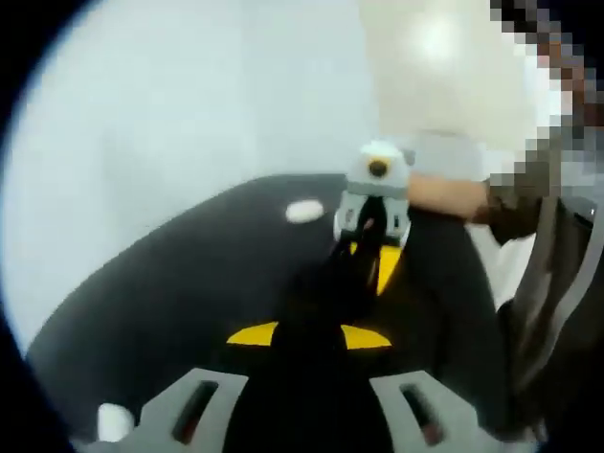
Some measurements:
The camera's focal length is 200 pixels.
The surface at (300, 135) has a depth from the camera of 70 centimeters.
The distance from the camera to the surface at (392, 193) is 23 centimeters.
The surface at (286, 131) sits 71 centimeters from the camera.
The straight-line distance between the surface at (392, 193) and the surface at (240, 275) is 21 centimeters.
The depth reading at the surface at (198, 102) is 52 centimeters.
